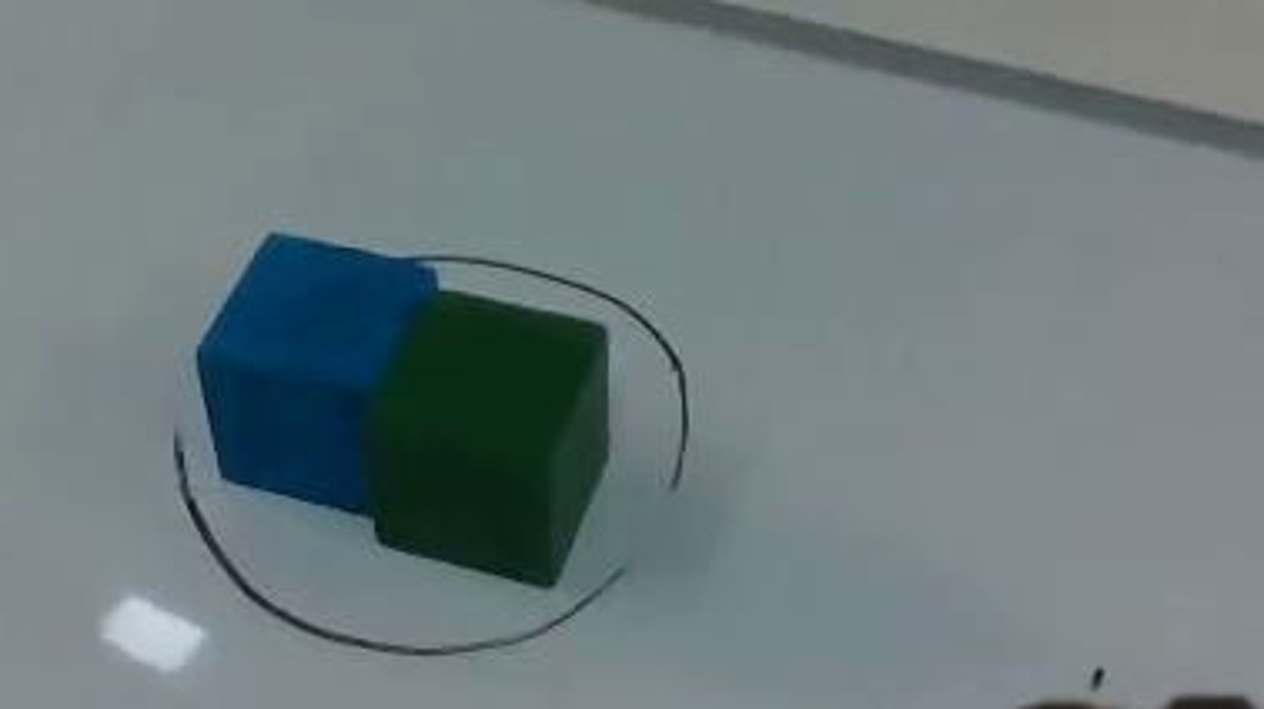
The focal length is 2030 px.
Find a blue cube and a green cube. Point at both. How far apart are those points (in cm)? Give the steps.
Blue cube: pixel (305, 372), depth: about 50.2 cm
Green cube: pixel (486, 433), depth: about 48.1 cm
Offset across the image: about 4.5 cm
Depth offset = 50.2 - 48.1 = 2.1 cm
Total distance = sqrt(offset across the image^2 + depth offset^2) = sqrt(4.5^2 + 2.1^2) = 5.0 cm
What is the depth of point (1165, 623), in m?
0.492
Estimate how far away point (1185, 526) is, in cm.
51.4
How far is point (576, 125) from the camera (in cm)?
65.4
